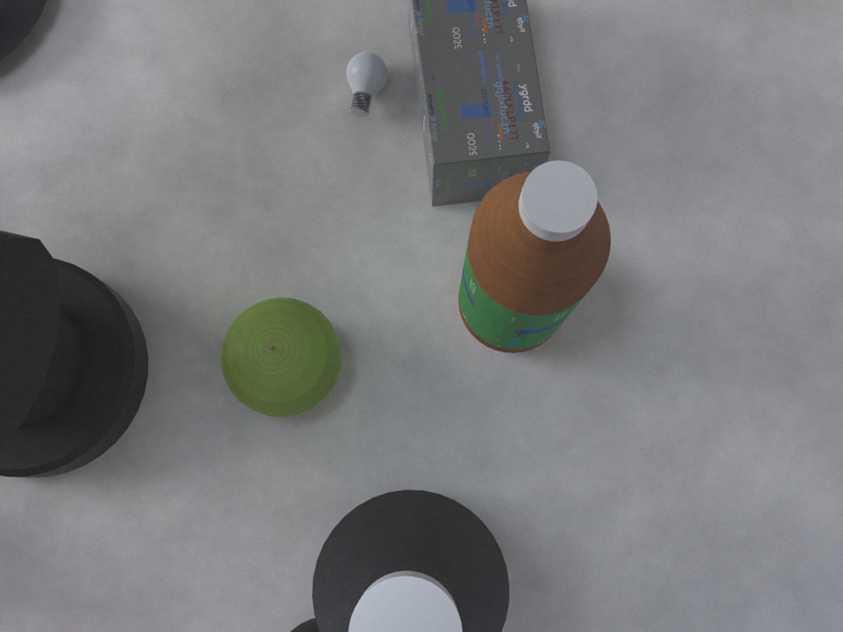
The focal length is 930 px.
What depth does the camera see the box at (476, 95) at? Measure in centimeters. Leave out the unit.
51.3
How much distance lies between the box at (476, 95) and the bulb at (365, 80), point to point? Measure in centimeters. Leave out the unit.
9.0
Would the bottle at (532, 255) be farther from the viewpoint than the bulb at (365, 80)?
No.
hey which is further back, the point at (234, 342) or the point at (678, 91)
point at (678, 91)
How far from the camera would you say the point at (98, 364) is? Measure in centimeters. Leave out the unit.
52.5
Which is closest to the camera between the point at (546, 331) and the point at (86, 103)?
point at (546, 331)
